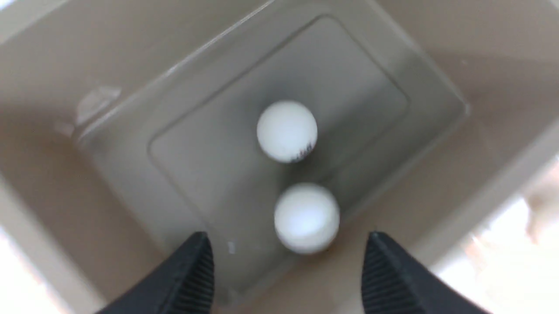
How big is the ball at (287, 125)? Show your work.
Real span ≈ 4.0 cm
Edge pixels: (287, 100), (287, 162)
Span in the image = 162 − 100 = 62 px
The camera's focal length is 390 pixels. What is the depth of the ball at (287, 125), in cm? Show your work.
Depth = focal length × real span / span in the image = 390 × 4.0 / 62 = 25.2 cm
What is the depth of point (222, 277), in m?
0.265
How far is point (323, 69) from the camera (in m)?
0.296
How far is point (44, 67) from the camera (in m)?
0.206
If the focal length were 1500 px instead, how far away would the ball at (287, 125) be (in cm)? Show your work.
Depth = focal length × real span / span in the image = 1500 × 4.0 / 62 = 96.8 cm
